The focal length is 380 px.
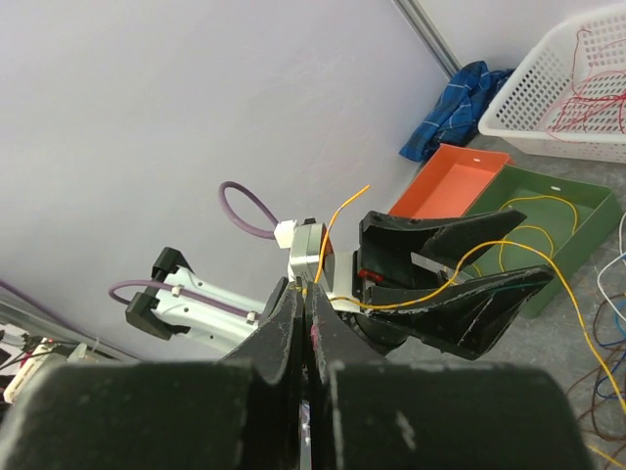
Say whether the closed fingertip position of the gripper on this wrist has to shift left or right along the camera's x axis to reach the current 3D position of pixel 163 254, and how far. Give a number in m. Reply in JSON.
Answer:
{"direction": "left", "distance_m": 0.183}

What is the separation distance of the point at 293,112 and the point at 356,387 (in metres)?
0.86

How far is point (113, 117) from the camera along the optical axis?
0.71 m

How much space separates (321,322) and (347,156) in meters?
0.86

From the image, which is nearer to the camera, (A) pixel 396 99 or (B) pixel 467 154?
(B) pixel 467 154

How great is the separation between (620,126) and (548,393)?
0.76 m

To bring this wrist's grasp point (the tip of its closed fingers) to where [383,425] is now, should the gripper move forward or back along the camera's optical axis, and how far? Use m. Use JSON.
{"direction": "back", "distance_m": 0.118}

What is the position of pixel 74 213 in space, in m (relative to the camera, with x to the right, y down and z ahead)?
(-0.452, -0.042, 0.725)

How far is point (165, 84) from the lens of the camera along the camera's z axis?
732 millimetres

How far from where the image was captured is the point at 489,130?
26.17 inches

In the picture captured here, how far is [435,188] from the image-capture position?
0.84 m

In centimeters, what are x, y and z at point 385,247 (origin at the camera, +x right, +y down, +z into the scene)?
(6.4, 1.0, 33.0)

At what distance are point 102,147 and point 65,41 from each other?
18.2cm

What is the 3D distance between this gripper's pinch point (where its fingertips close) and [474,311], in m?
0.17

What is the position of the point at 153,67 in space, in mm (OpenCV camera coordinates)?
(-299, -319, 717)

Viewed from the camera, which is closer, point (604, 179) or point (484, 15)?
point (604, 179)

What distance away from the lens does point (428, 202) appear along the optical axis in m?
0.84

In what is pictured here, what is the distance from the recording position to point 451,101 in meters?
0.89

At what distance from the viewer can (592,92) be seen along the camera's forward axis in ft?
2.21

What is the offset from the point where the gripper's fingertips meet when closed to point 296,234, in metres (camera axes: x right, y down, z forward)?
(-0.009, -0.022, 0.142)

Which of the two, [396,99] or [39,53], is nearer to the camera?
[39,53]

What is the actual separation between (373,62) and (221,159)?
0.42 meters

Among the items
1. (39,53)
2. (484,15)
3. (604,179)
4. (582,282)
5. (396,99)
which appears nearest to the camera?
(582,282)

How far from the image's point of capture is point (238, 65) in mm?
777

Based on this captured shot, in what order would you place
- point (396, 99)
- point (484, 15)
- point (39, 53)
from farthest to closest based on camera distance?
point (396, 99), point (484, 15), point (39, 53)

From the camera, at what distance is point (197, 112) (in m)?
0.77

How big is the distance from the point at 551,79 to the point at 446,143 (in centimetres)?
22.5
